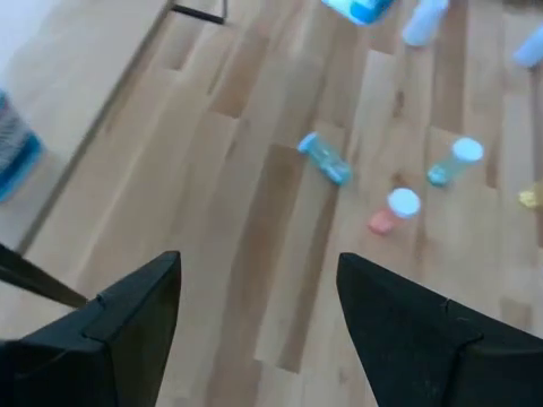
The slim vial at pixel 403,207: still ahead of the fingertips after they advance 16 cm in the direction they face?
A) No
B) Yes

B) Yes

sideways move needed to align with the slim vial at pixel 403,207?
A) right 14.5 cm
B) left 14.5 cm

A) right 14.5 cm

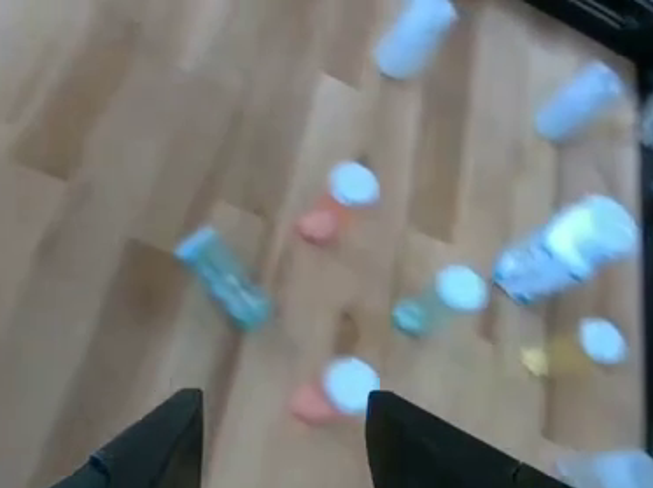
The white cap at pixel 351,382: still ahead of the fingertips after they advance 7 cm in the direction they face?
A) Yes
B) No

A) Yes

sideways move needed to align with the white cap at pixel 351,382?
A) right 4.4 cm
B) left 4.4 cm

A) right 4.4 cm

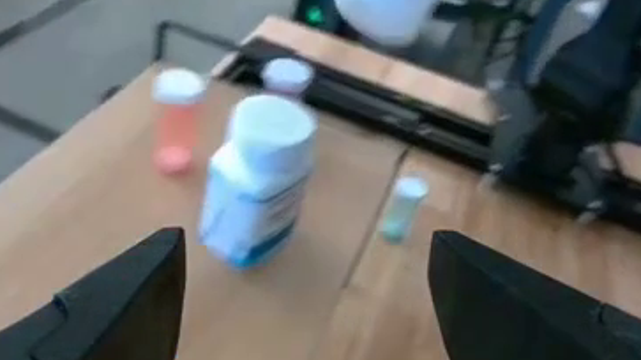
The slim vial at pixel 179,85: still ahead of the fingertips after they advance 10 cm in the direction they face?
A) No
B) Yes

B) Yes

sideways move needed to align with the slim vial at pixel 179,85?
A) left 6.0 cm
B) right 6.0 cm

A) left 6.0 cm

